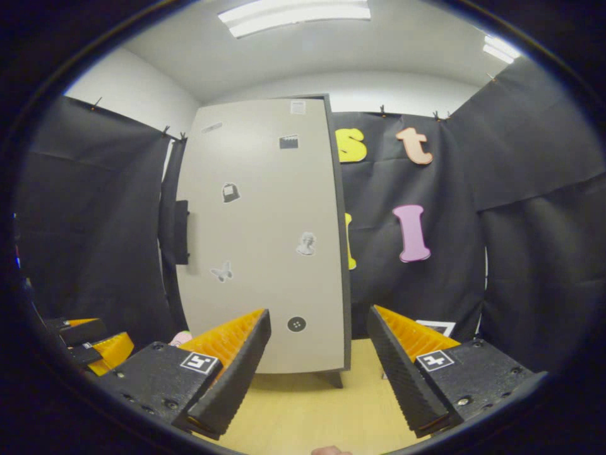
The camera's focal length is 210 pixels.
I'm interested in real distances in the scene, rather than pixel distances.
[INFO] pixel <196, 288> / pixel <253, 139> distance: 0.407 m
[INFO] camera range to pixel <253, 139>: 0.429 m
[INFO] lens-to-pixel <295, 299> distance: 0.383 m
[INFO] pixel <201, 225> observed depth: 0.404 m
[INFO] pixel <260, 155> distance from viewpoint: 0.423 m
